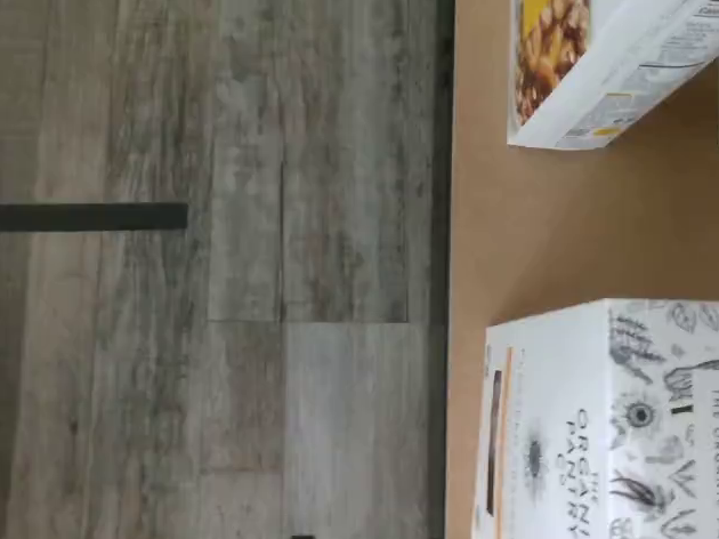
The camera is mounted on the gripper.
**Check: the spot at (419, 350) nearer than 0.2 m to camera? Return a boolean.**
False

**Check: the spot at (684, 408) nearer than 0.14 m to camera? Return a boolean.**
False

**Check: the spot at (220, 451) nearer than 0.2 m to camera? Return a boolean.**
False

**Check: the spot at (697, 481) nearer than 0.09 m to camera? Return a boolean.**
False

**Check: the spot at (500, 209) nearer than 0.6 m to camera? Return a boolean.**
True

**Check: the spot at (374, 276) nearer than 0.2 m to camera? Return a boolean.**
False

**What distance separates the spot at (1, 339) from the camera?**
About 0.455 m.

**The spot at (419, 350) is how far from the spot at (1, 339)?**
About 0.274 m.

